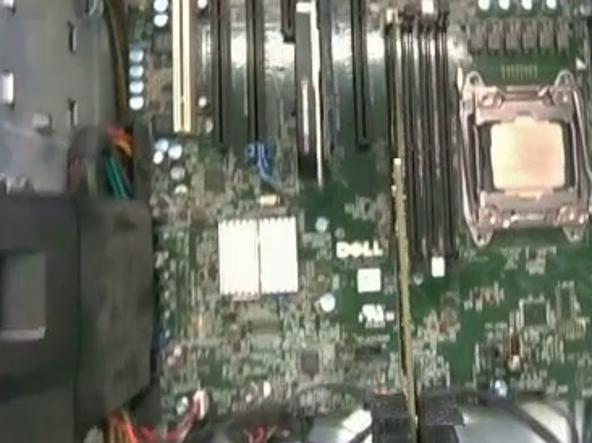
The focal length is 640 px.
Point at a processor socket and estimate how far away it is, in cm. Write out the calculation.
Pixel: (528, 178)
Opposite edges: (523, 85), (529, 226)
Apparent size = √((529 − 523)² + (226 − 85)²) = 141 px
Actual size ≈ 8.3 cm
Depth = focal length × actual size ÷ apparent size = 640 × 8.3 ÷ 141 = 37.7 cm
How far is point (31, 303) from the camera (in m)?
0.237
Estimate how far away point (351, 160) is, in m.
0.376
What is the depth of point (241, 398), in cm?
36.3
